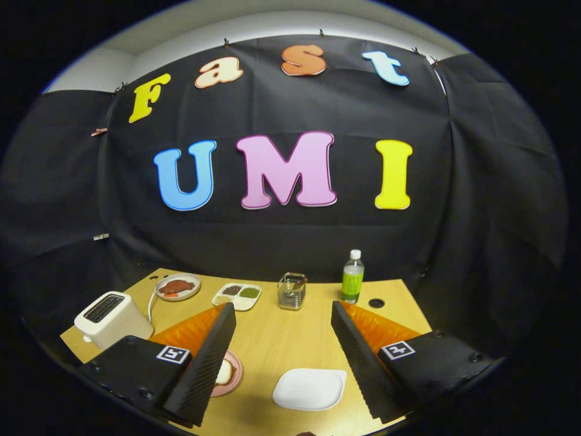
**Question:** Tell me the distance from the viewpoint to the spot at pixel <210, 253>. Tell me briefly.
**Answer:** It's roughly 84.2 cm from the lens.

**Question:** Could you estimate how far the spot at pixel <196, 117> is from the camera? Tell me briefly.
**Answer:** That's 71.0 cm.

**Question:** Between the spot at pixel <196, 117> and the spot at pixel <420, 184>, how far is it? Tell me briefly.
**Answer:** About 103.7 cm, straight-line.

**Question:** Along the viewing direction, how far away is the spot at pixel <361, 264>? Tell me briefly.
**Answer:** Roughly 54.5 cm.

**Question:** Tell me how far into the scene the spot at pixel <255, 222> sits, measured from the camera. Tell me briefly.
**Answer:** That's 79.0 cm.

